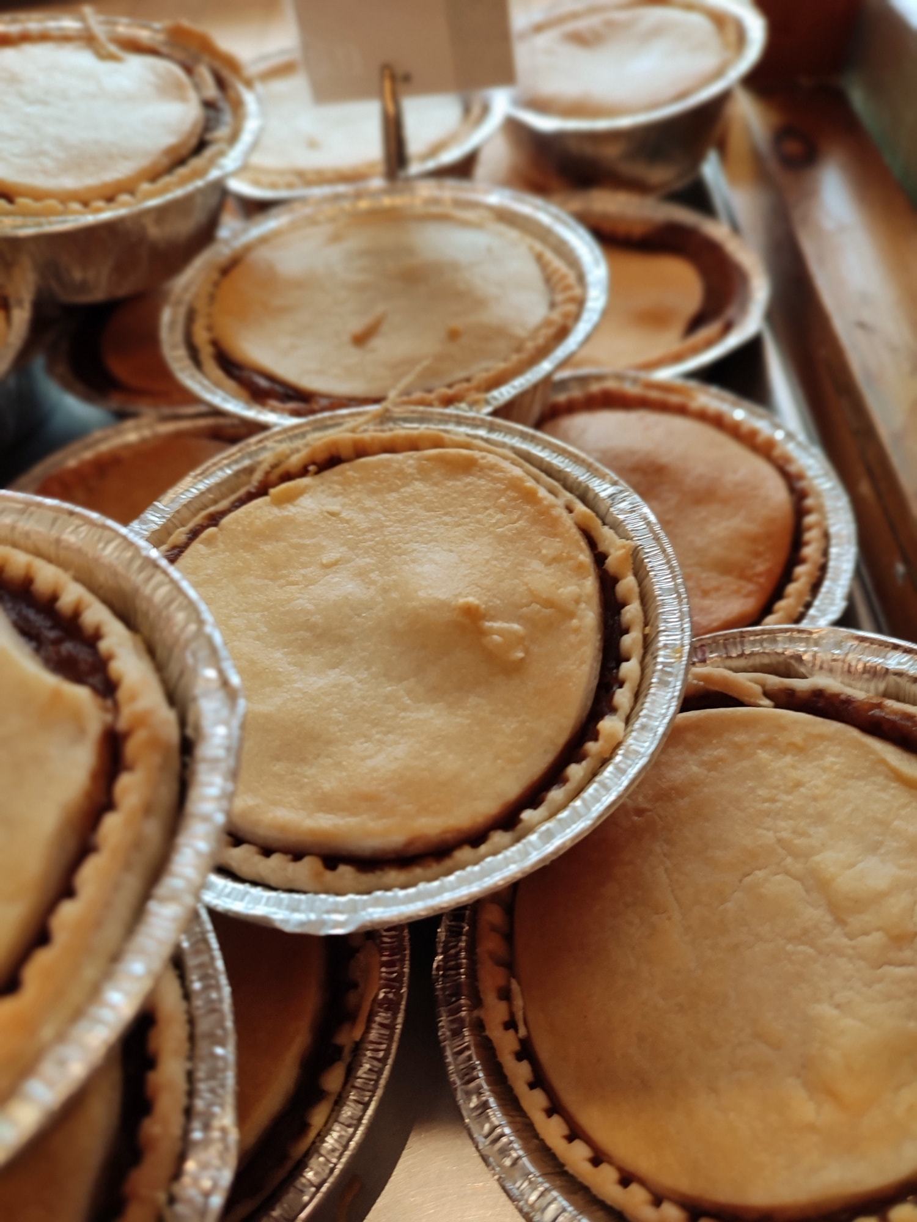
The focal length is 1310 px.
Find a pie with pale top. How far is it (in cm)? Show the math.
Location: (412, 655)
Endpoints: (346, 889), (467, 439)
Span in the image = √((467 − 346)² + (889 − 439)²) = 466 px
Physical span ≈ 9.3 cm
Distance = focal length × physical span ÷ span in the image = 1310 × 9.3 ÷ 466 = 26.1 cm
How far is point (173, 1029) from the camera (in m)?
0.223
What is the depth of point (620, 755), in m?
0.246
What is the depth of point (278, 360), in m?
0.352
